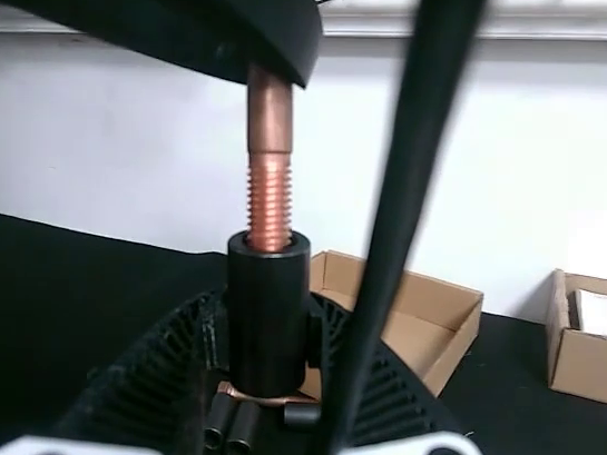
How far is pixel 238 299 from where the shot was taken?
11.6 cm

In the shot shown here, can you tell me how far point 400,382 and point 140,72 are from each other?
517 mm

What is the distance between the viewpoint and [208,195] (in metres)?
0.554

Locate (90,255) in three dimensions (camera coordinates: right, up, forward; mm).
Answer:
(-250, -33, 585)

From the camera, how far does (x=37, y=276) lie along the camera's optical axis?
52.8cm

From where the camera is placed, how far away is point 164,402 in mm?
91

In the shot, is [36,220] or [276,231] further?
[36,220]

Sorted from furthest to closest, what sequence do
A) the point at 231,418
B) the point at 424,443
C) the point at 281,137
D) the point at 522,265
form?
the point at 522,265 > the point at 231,418 > the point at 281,137 > the point at 424,443

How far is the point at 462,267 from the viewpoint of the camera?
1.604 ft

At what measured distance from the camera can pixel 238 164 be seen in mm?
532

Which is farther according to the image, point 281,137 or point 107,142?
point 107,142

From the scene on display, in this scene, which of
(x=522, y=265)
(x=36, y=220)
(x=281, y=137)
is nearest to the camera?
(x=281, y=137)

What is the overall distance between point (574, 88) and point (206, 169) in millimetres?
350

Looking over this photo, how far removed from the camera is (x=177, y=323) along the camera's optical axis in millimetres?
110

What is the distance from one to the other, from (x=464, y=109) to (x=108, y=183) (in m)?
0.403

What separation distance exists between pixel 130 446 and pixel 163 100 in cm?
50.2

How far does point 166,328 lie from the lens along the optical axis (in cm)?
10.7

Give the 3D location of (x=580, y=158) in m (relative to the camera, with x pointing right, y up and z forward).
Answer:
(0.228, 0.057, 0.431)

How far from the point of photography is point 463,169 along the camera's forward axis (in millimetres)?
462

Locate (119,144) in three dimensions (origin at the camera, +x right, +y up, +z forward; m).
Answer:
(-0.211, 0.096, 0.571)

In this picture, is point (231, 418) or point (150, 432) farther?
point (231, 418)

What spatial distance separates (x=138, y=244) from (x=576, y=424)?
19.01 inches

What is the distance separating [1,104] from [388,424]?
2.212 ft
